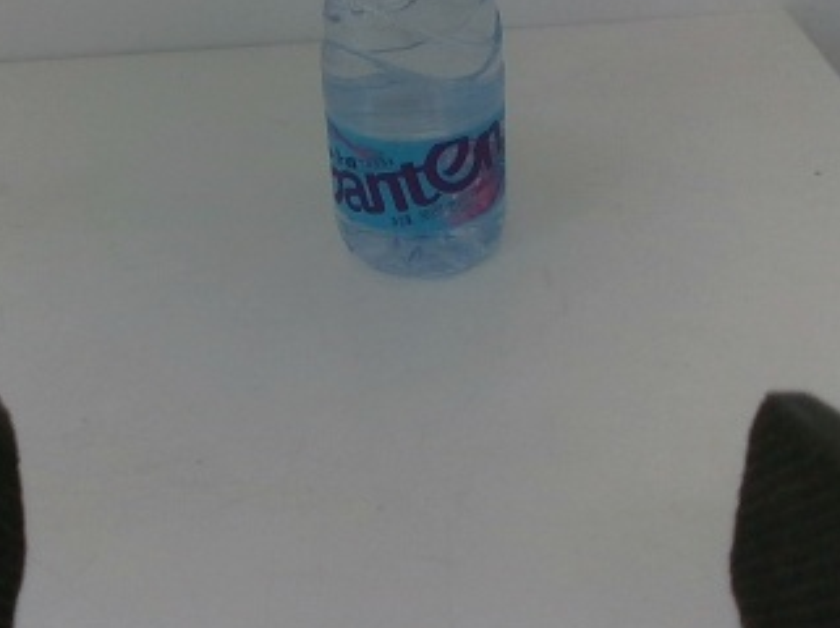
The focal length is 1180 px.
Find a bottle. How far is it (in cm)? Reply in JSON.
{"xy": [412, 27], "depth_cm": 39.0}
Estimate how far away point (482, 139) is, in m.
0.41
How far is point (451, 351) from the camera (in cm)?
40.4
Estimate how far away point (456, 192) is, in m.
0.42
